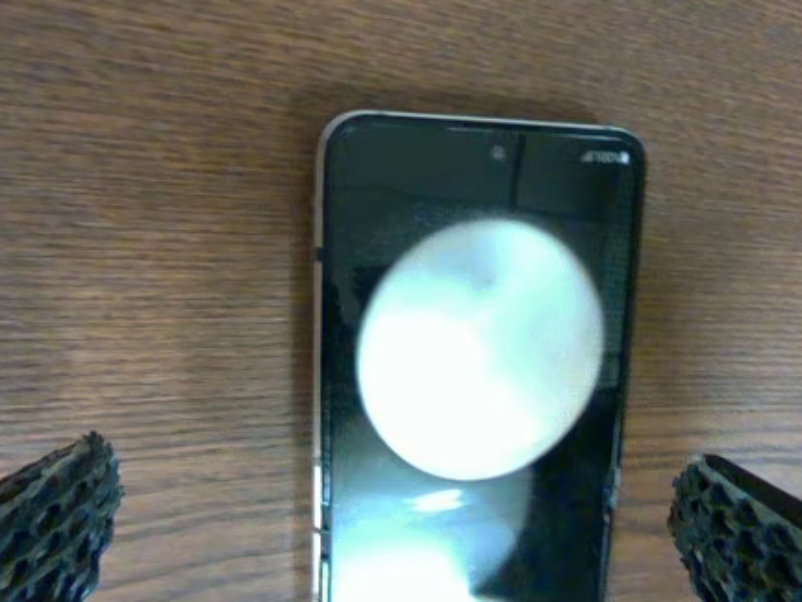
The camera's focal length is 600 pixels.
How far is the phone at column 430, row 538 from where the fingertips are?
4.4 cm
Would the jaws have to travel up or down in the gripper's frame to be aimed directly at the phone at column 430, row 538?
down
